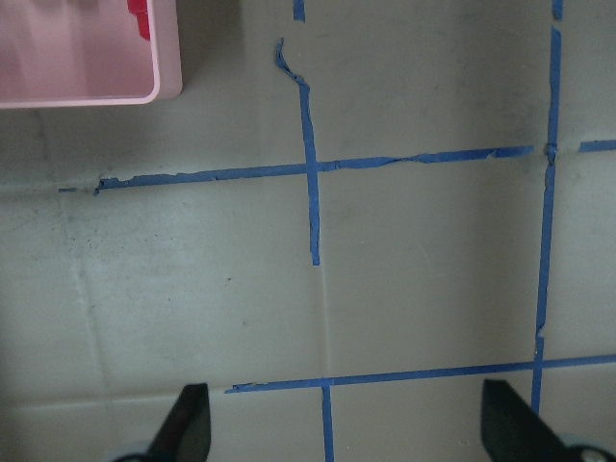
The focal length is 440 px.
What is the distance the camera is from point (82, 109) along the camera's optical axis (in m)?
0.422

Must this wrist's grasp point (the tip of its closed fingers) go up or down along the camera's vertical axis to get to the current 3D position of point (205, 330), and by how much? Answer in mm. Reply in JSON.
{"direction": "down", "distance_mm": 51}

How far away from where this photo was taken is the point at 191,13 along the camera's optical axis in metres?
0.404

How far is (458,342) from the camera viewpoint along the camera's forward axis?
0.493m

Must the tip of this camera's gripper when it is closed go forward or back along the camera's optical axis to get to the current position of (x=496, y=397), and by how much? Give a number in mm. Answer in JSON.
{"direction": "back", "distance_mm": 26}

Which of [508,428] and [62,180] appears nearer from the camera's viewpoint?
[508,428]

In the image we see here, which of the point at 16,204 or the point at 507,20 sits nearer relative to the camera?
the point at 507,20

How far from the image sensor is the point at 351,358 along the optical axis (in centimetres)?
49.5

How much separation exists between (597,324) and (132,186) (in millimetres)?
520

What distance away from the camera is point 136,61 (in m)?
0.410

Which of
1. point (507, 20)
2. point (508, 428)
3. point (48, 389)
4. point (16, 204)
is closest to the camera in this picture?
point (508, 428)

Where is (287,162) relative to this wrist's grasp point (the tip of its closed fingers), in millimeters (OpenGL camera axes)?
(-37, 125, -280)

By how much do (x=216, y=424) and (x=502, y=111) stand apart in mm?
458

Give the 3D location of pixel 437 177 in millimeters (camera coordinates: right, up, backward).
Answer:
(124, 51, -448)

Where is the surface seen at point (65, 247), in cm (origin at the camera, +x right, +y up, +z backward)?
(-25.4, -2.0, -45.5)

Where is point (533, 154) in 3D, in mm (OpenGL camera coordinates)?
(220, 74, -444)

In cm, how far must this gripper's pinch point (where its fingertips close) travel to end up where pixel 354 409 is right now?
38.3

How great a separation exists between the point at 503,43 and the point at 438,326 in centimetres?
29.4

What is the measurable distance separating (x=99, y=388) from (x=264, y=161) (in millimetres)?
315

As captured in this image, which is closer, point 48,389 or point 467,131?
point 467,131

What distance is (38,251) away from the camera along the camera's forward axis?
455mm

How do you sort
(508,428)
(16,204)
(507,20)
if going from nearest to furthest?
(508,428) → (507,20) → (16,204)

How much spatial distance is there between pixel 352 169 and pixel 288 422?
29.8 cm

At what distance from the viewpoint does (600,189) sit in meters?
0.455

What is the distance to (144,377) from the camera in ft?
1.620

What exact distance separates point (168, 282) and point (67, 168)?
0.489 ft

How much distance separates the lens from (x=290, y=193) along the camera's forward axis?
448mm
